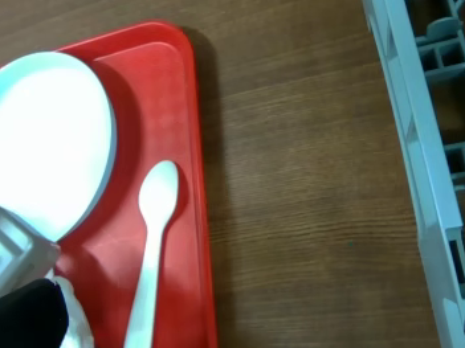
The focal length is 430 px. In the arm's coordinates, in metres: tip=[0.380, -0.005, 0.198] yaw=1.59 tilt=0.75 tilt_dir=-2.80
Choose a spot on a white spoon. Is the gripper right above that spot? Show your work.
White spoon: pixel (159, 187)
Going straight down, the gripper lands at: (350, 276)
Gap right in the image: about -0.143 m
Gap up in the image: about 0.065 m
Image right, in the arm's axes = (cos(yaw), sin(yaw)) = (cos(1.59), sin(1.59)) = (-0.019, 1.000)
Image up, in the arm's axes = (-sin(yaw), cos(yaw)) = (-1.000, -0.019)
Move = gap right * image right + gap up * image up = -0.143 * (-0.019, 1.000) + 0.065 * (-1.000, -0.019) = (-0.062, -0.144) m
Goal = tip + move = (0.380, -0.005) + (-0.062, -0.144) = (0.318, -0.149) m
Distance to move = sqrt((-0.062)^2 + (-0.144)^2) = 0.157 m
Lined up (within 0.02 m)? 0.157 >= 0.02, so no
